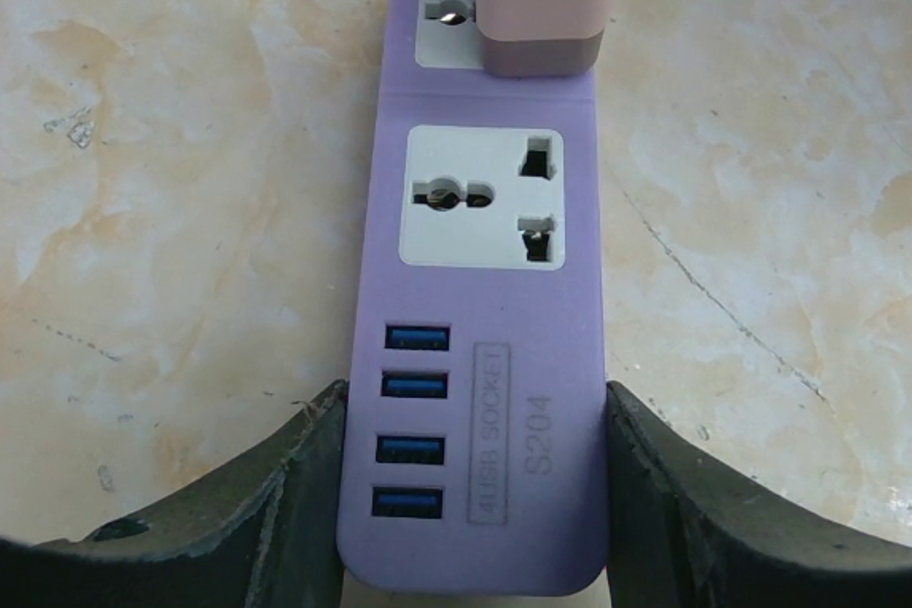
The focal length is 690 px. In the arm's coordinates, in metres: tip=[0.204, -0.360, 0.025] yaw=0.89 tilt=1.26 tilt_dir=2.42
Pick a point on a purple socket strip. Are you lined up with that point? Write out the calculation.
Purple socket strip: pixel (471, 505)
Going straight down, the gripper lands at: (476, 399)
Error right in the image ≈ -0.003 m
Error up in the image ≈ -0.025 m
Image right, in the arm's axes = (cos(yaw), sin(yaw)) = (cos(0.89), sin(0.89)) = (0.629, 0.777)
Image up, in the arm's axes = (-sin(yaw), cos(yaw)) = (-0.777, 0.629)
Move = error right * image right + error up * image up = -0.003 * (0.629, 0.777) + (-0.025) * (-0.777, 0.629) = (0.018, -0.018) m
Goal = tip + move = (0.204, -0.360) + (0.018, -0.018) = (0.222, -0.378) m
Distance to move = sqrt(0.018^2 + (-0.018)^2) = 0.025 m
Lined up (within 0.02 m)? 0.025 >= 0.02, so no
